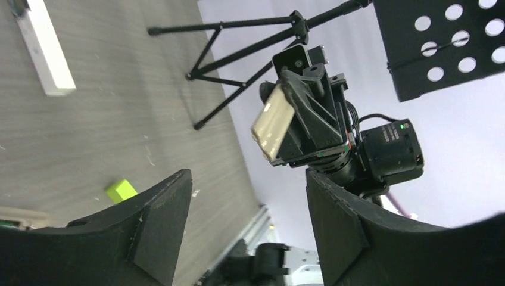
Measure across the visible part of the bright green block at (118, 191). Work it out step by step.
Actual span ≈ 3.3 cm
Opposite edges: (110, 196), (131, 186)
Apparent span = √((131 - 110)² + (196 - 186)²) = 23 px
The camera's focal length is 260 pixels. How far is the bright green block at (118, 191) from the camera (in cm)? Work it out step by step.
Depth = focal length · actual span / apparent span = 260 · 3.3 / 23 = 37.3 cm
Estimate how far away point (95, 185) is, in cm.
36.5
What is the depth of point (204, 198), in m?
0.583
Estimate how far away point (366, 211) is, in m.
0.086
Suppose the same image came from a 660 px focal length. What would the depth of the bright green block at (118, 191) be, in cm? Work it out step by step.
Depth = focal length · actual span / apparent span = 660 · 3.3 / 23 = 94.7 cm
